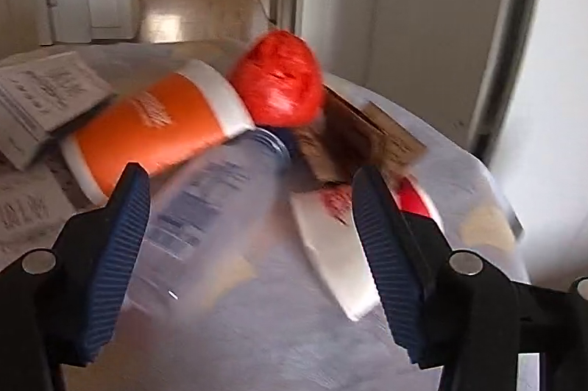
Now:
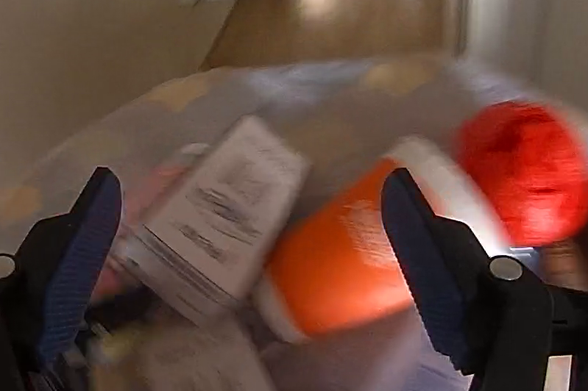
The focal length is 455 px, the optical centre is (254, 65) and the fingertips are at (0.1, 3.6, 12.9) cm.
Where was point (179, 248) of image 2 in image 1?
[11, 92]
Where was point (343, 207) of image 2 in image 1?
[133, 95]
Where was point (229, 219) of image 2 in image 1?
[49, 93]
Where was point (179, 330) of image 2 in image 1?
[5, 176]
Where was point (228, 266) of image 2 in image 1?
[45, 114]
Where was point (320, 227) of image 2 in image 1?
[115, 107]
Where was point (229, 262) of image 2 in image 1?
[45, 112]
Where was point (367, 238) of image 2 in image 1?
[149, 108]
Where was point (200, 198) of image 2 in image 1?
[30, 76]
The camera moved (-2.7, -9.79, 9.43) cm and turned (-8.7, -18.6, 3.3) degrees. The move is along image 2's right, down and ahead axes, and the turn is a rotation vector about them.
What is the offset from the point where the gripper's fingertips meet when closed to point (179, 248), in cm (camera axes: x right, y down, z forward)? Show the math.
In image 1: (11, 92)
Lens distortion: noticeable, but triangulation still works here
Without the rotation = (11, 92) rotated by (8.7, 18.6, -3.3) degrees = (178, 32)
Shift in y = 32 - 248 = -216 px
Pixels from centre = 32 - 65 = -33 px
Depth = (focal length × move down - pixels from centre × move ahead) / shift = (455 × (-9.79) - (-33) × 9.43) / (-216) = (-4454.45 - (-311.19)) / (-216) = -4143.26 / (-216) = 19.2 cm
Right of the camera ≈ -3.4 cm
Down from the camera ≈ 8.3 cm
Offset = (right, down, depth) - fingertips = (-3.4, 8.3, 19.2) - (0.1, 3.6, 12.9) = (-3.5, 4.7, 6.3) cm
If I closed now, would that point be between the fingertips? no
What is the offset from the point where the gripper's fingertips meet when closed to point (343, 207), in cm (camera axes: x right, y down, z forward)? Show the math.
In image 1: (133, 95)
Lens distortion: small
Without the rotation = (133, 95) rotated by (8.7, 18.6, -3.3) degrees = (284, 28)
Shift in y = 28 - 207 = -179 px
Pixels from centre = 28 - 65 = -37 px
Depth = (focal length × move down - pixels from centre × move ahead) / shift = (455 × (-9.79) - (-37) × 9.43) / (-179) = (-4454.45 - (-348.91)) / (-179) = -4105.54 / (-179) = 22.9 cm
Right of the camera ≈ 4.7 cm
Down from the camera ≈ 7.5 cm
Offset = (right, down, depth) - fingertips = (4.7, 7.5, 22.9) - (0.1, 3.6, 12.9) = (4.6, 3.9, 10.0) cm
If I closed now, would that point be between the fingertips? no
